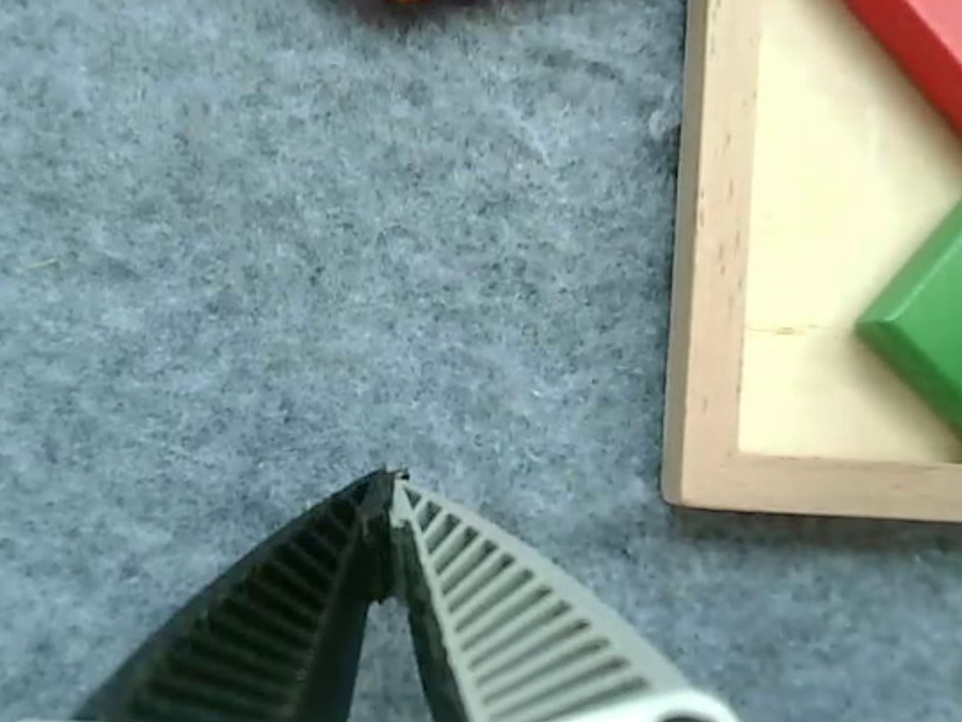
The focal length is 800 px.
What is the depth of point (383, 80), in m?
0.13
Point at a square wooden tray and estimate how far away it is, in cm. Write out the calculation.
Pixel: (820, 168)
Endpoints: (832, 512), (857, 22)
Apparent span = sqrt((857 - 832)**2 + (512 - 22)**2) = 491 px
Actual span ~ 8.4 cm
Distance = focal length * actual span / apparent span = 800 * 8.4 / 491 = 13.7 cm
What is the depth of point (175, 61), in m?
0.13
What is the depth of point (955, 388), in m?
0.13
